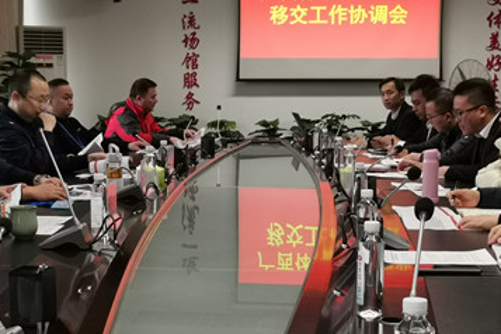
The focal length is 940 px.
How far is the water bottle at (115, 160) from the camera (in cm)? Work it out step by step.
Opposite edges: (111, 143), (111, 181)
Physical size ≈ 18.8 cm
Size in the image = 181 - 143 = 38 px
Distance = focal length * physical size / size in the image = 940 * 18.8 / 38 = 465.1 cm
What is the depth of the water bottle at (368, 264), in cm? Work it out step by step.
Opposite edges: (370, 220), (369, 321)
Physical size ≈ 20.6 cm
Size in the image = sqrt((370 - 369)^2 + (321 - 220)^2) = 101 px
Distance = focal length * physical size / size in the image = 940 * 20.6 / 101 = 191.7 cm
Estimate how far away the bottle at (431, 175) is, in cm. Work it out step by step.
Opposite edges: (431, 149), (430, 200)
Physical size ≈ 20.6 cm
Size in the image = sqrt((431 - 430)^2 + (200 - 149)^2) = 51 px
Distance = focal length * physical size / size in the image = 940 * 20.6 / 51 = 379.7 cm
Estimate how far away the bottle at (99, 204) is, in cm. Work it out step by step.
Opposite edges: (96, 178), (96, 235)
Physical size ≈ 17.2 cm
Size in the image = 235 - 178 = 57 px
Distance = focal length * physical size / size in the image = 940 * 17.2 / 57 = 283.6 cm
